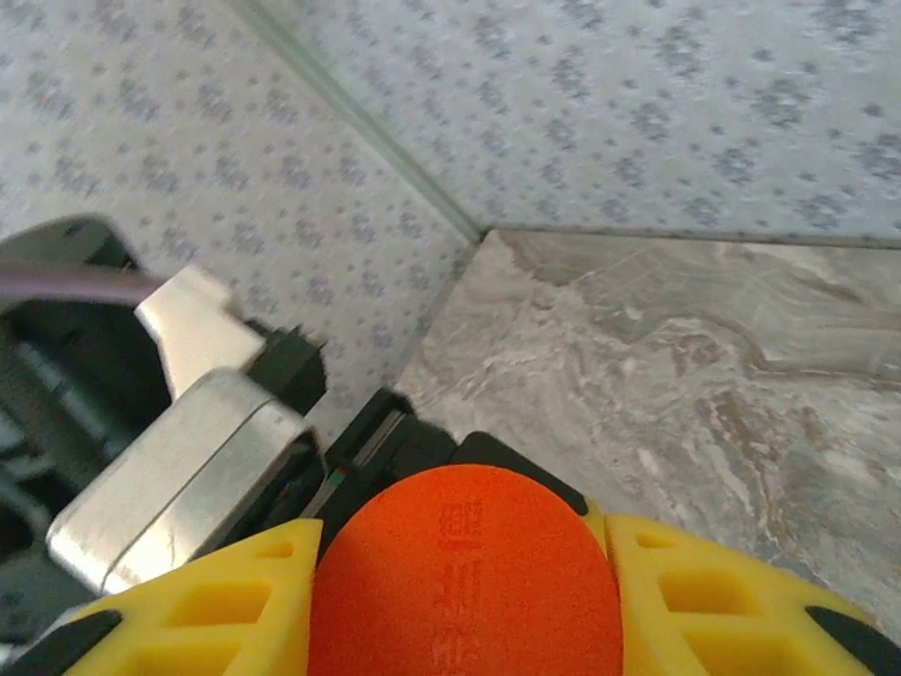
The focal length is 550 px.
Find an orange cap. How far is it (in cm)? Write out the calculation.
Location: (468, 571)
Edge pixels: (317, 570), (610, 570)
Apparent size = 610 − 317 = 293 px
Physical size ≈ 4.0 cm
Depth = focal length × physical size ÷ apparent size = 550 × 4.0 ÷ 293 = 7.5 cm
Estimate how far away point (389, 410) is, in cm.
17.6
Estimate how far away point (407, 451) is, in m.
0.16
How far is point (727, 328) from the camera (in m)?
0.54
